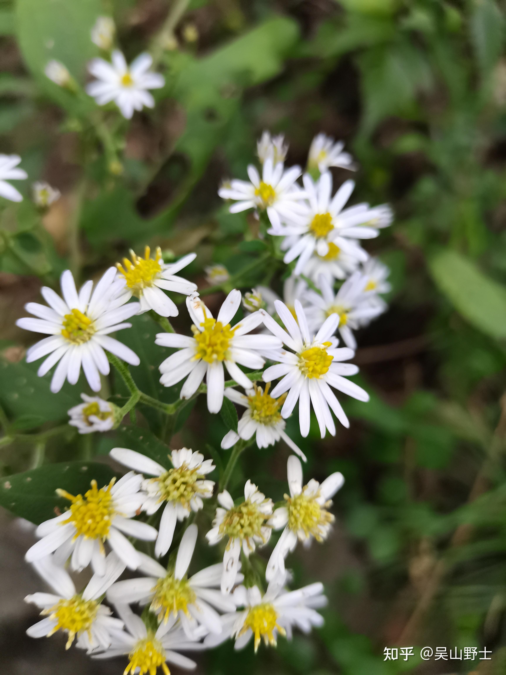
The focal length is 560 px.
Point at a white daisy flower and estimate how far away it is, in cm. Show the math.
Position in the image: (310, 368)
Opposite edges: (279, 301), (334, 433)
Size in the image = sqrt((334 - 279)**2 + (433 - 301)**2) = 143 px
Real size ~ 2.1 cm
Depth = focal length * real size / size in the image = 560 * 2.1 / 143 = 8.2 cm
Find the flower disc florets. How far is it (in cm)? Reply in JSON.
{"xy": [91, 511], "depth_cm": 7.4}
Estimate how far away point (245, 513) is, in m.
0.078
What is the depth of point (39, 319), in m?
0.079
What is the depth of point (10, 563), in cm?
10.5
